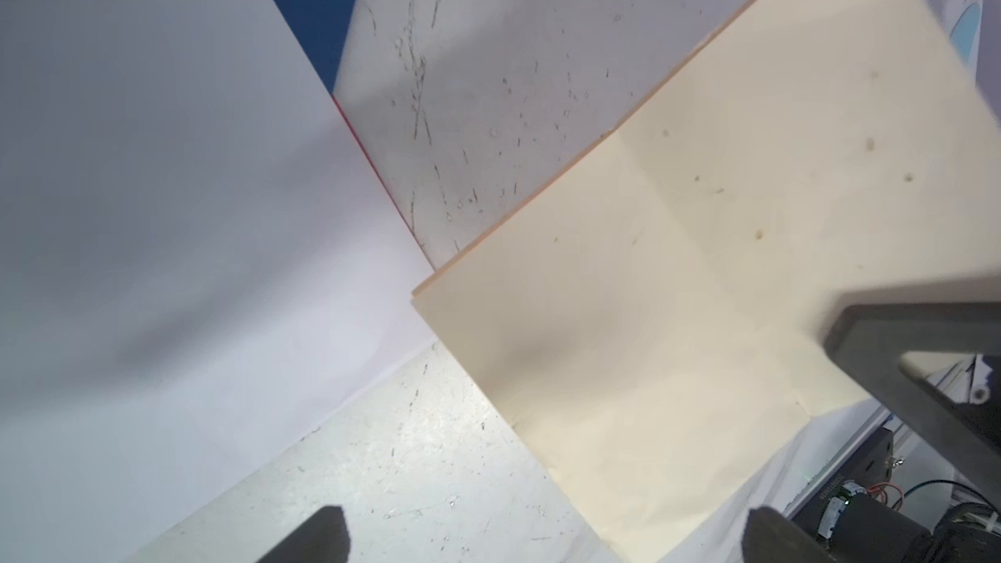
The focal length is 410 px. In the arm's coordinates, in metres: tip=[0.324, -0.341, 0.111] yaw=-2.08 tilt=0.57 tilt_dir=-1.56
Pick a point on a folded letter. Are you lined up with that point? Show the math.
Folded letter: at (702, 295)
Going straight down, the gripper lands at: (447, 389)
Error right in the image ≈ 0.056 m
Error up in the image ≈ 0.046 m
Image right, in the arm's axes = (cos(yaw), sin(yaw)) = (cos(-2.08), sin(-2.08)) = (-0.487, -0.873)
Image up, in the arm's axes = (-sin(yaw), cos(yaw)) = (0.873, -0.487)
Move = error right × image right + error up × image up = 0.056 × (-0.487, -0.873) + 0.046 × (0.873, -0.487) = (0.013, -0.071) m
Target = tip + move = (0.324, -0.341) + (0.013, -0.071) = (0.337, -0.412) m
Length of the move = √(0.013² + (-0.071)²) = 0.072 m
Lined up (within 0.02 m)? 0.072 ≥ 0.02, so no
